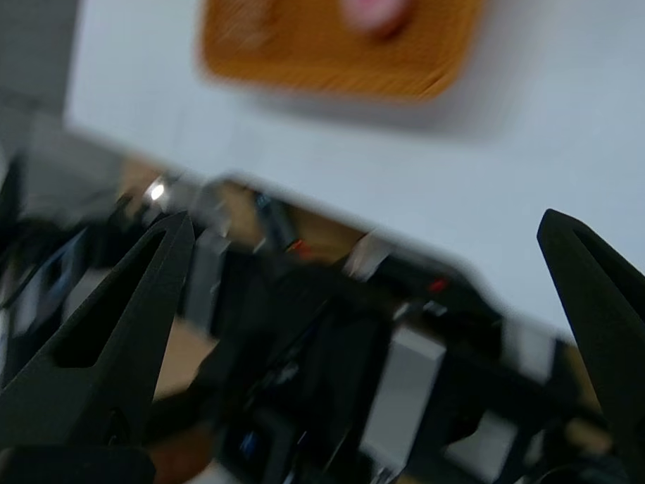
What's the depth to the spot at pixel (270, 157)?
52.9 cm

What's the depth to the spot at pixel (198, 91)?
59.7 cm

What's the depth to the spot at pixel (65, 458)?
5.7 cm

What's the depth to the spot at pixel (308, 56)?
52.1 cm

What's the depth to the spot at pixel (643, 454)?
8.8 cm

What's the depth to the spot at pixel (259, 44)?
53.4 cm

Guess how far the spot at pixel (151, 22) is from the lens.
62.8 cm

